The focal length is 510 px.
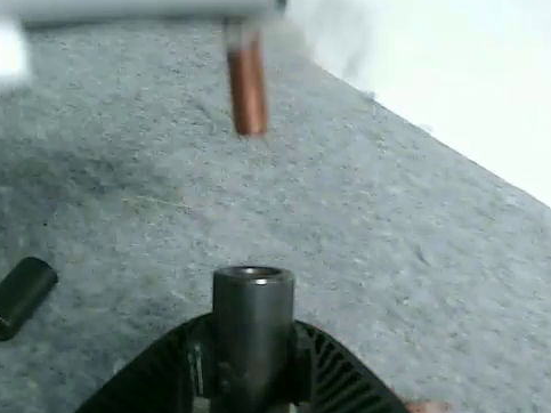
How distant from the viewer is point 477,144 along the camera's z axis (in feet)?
1.47

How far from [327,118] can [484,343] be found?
22.6 centimetres

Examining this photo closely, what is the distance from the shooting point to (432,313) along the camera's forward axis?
0.29 m

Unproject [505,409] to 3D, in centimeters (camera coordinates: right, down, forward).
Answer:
(11.6, 10.2, 25.4)

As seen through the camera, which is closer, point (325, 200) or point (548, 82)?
point (325, 200)

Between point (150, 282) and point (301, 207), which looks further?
point (301, 207)

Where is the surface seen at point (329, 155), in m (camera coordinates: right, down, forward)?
(0.041, -0.038, 0.392)

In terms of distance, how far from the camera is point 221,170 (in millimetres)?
339

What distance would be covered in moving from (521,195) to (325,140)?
0.17 meters

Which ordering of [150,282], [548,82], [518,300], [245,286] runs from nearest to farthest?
1. [245,286]
2. [150,282]
3. [518,300]
4. [548,82]

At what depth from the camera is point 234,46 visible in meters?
0.13

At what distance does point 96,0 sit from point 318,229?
0.721ft

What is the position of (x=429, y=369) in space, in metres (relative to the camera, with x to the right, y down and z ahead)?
(0.079, 0.083, 0.260)

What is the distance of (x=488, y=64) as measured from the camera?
424 millimetres

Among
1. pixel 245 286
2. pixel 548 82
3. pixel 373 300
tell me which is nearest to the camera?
pixel 245 286

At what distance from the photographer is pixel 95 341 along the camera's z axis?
8.64 inches

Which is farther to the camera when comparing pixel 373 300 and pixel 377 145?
pixel 377 145

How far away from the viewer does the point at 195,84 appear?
1.358 feet

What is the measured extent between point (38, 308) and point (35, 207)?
0.07 m

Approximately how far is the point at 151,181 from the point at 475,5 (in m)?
0.29

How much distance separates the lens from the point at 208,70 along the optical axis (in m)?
0.44

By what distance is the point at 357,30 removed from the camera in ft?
1.59

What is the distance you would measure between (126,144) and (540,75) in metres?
0.31
